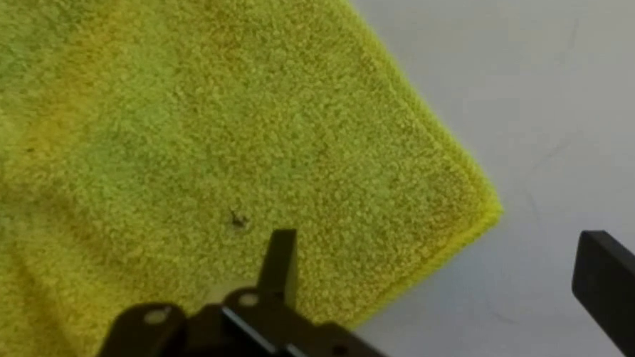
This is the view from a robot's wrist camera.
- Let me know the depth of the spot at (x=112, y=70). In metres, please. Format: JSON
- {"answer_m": 0.183}
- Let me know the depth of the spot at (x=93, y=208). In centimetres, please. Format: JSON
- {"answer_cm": 18.5}
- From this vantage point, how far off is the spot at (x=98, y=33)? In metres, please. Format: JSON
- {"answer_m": 0.183}
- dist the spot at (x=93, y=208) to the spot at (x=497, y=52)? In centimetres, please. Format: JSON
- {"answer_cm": 15.3}
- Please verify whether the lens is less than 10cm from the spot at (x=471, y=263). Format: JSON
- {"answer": false}
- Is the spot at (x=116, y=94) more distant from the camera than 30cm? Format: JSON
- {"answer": false}
